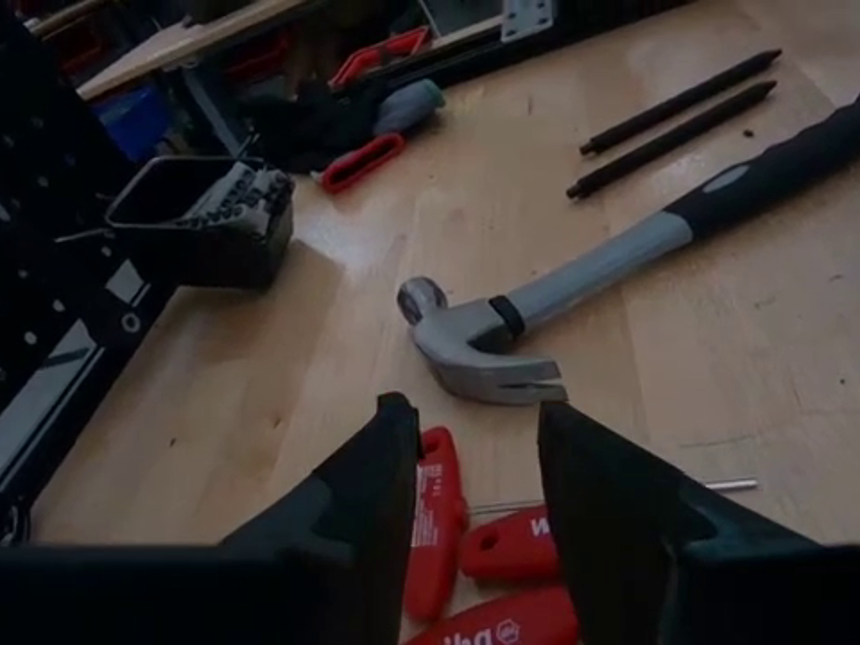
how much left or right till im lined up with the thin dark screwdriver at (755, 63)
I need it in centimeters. right: 21.0
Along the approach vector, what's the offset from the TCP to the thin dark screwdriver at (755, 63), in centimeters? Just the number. 32.3
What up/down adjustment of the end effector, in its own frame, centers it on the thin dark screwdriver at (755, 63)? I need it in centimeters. up: 9.0
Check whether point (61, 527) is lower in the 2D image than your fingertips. yes
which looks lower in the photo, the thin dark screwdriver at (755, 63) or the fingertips the fingertips
